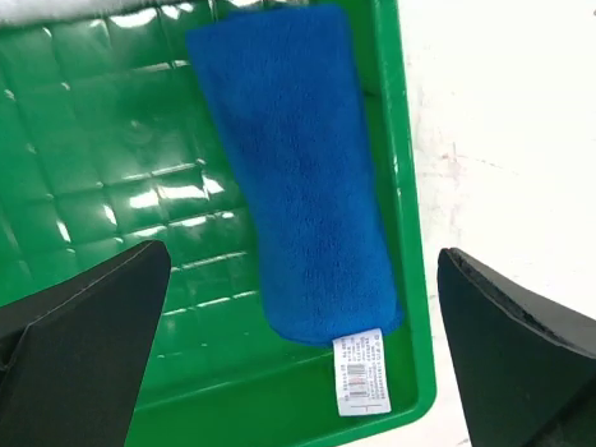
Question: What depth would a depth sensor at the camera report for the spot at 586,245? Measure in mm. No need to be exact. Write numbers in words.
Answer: Three hundred forty-one millimetres.

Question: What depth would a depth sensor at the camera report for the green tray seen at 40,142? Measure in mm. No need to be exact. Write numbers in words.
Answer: Two hundred fifty-three millimetres.

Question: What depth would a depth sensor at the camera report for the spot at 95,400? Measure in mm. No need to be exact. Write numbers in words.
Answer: One hundred eight millimetres.

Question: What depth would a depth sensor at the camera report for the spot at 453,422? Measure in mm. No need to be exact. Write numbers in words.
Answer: Three hundred eighty-two millimetres.

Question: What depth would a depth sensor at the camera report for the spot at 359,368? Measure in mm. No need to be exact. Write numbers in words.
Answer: Two hundred thirty-seven millimetres.

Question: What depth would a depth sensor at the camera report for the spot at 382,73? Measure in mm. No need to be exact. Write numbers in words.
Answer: Two hundred three millimetres.

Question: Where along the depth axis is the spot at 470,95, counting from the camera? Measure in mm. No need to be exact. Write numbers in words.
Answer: Two hundred eighty-three millimetres.

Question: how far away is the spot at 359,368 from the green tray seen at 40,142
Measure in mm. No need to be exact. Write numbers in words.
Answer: One hundred ninety-two millimetres.

